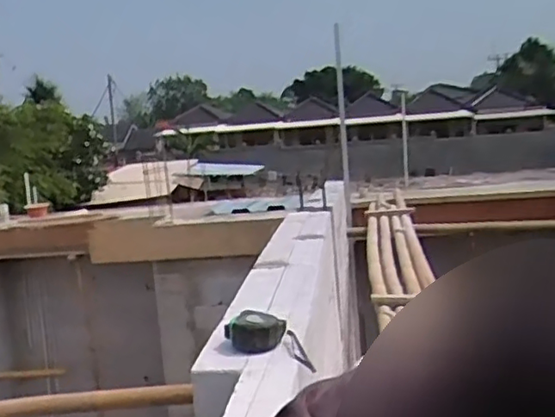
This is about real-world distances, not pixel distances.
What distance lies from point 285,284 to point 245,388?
21.75 inches

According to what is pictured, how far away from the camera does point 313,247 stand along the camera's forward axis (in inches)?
65.49

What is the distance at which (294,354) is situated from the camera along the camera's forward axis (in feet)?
2.808

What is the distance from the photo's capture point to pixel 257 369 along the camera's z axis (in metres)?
0.833

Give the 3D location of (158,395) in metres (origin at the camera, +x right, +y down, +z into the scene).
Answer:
(-0.400, 0.629, 2.093)

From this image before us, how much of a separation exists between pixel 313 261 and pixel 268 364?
2.833 ft

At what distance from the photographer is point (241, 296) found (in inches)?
47.97

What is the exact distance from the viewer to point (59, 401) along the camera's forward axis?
217.1cm

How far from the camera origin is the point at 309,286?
4.474 feet

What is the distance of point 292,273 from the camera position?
1338mm

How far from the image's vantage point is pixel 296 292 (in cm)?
130.4

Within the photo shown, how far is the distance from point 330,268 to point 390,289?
0.867 m

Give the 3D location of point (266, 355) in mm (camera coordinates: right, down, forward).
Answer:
(-16, 204, 866)

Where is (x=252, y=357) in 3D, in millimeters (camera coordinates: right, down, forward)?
(-34, 206, 860)

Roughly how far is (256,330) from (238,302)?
1.065ft

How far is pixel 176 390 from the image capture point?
6.787 feet

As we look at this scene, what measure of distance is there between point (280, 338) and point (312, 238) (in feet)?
2.667
